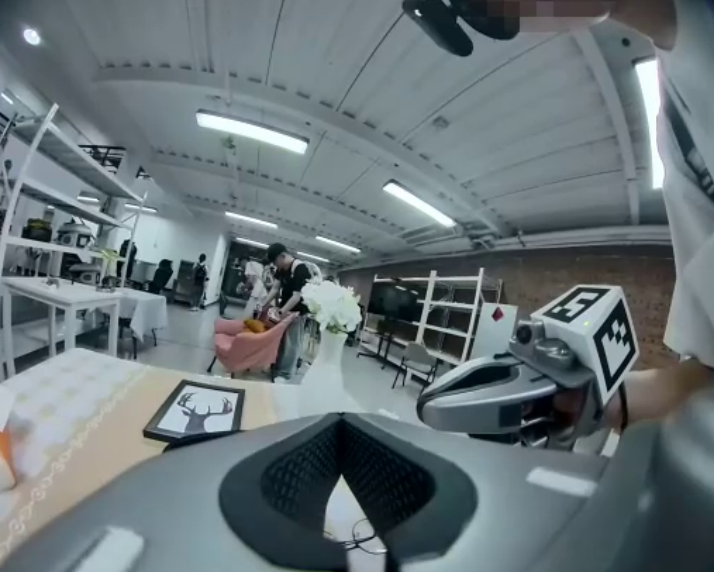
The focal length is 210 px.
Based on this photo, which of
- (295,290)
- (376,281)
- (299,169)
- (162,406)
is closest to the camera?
(162,406)

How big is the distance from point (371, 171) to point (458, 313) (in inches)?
120.28

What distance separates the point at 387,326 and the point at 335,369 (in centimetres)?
465.1

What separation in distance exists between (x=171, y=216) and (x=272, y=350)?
5.13 metres

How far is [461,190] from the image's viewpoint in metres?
2.75

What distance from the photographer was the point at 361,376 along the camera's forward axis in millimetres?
3421

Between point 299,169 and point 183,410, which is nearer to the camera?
point 183,410

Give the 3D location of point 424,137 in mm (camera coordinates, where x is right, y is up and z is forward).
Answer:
(759, 1652, 2107)

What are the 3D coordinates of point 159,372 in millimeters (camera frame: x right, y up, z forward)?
(-499, -209, 381)

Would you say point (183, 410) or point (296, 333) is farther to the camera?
point (296, 333)

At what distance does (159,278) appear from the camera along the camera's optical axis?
2.68m

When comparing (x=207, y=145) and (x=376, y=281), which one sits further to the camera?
(x=376, y=281)

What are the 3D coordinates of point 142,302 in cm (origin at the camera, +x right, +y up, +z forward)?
(-222.5, -10.7, 160.2)

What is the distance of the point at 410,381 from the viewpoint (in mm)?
3740

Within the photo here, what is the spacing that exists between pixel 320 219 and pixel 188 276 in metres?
3.70

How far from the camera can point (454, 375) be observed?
0.18 metres

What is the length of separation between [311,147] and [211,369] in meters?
3.10

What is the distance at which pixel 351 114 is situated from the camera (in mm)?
1971

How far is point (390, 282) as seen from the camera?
516.6 cm

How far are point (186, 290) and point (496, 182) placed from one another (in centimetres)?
670.7

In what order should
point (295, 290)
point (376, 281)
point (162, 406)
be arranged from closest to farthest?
point (162, 406)
point (295, 290)
point (376, 281)

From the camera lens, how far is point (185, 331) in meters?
2.97

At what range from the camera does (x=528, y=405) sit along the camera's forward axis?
0.375ft
